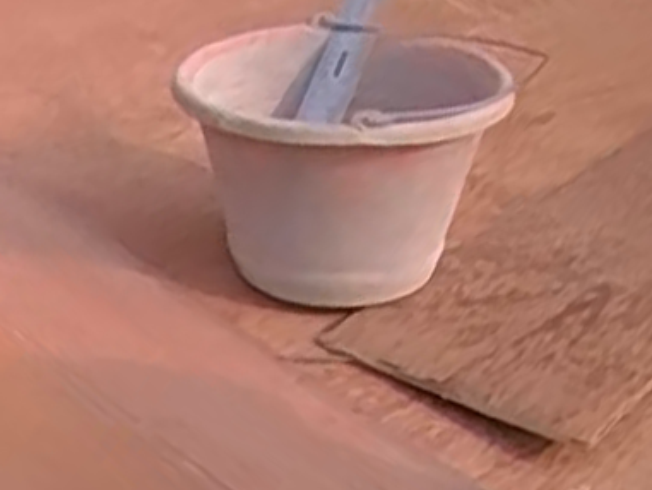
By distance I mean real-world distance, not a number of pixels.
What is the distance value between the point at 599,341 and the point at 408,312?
0.482 ft

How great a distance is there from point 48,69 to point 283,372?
0.626 m

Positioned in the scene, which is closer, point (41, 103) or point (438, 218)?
point (438, 218)

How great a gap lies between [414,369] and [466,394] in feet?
0.135

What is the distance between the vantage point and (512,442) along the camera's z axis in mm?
802

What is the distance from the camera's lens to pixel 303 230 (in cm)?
88.0

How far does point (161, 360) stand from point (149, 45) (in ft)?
1.825

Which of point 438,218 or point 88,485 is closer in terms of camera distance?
point 88,485

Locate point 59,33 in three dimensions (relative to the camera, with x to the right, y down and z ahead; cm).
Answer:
(-31.3, -24.8, 139.2)

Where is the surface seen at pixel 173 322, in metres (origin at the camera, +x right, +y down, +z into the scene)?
(-0.113, 0.058, 0.878)

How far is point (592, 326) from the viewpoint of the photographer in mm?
890

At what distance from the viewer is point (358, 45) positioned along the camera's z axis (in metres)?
0.955

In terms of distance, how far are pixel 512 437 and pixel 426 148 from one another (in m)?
0.208

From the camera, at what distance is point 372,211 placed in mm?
839

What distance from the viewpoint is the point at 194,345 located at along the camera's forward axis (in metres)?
0.852

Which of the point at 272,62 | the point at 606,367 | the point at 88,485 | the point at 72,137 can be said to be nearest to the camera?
the point at 88,485

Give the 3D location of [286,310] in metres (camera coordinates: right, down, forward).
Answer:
(-0.030, 0.050, 0.908)

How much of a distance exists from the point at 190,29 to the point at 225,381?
602 millimetres

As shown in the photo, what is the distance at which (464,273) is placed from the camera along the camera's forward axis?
0.974 meters

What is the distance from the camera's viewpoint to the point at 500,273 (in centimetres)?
97.3

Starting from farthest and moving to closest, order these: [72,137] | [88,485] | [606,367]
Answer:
[72,137] > [606,367] > [88,485]

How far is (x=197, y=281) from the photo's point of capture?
3.092 ft

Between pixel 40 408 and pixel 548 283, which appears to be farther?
pixel 548 283
